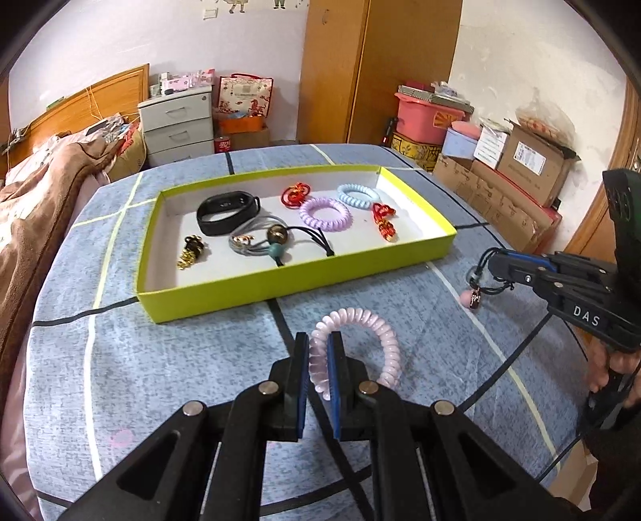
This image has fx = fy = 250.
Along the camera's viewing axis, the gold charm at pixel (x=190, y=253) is 187 mm out.
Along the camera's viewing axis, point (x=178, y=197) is 228 mm out.
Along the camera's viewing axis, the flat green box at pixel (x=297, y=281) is 173 mm out.
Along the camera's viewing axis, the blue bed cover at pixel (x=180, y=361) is 135 mm out.
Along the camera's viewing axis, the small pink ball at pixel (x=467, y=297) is 188 mm out.
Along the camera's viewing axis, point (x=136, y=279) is 134 mm out.
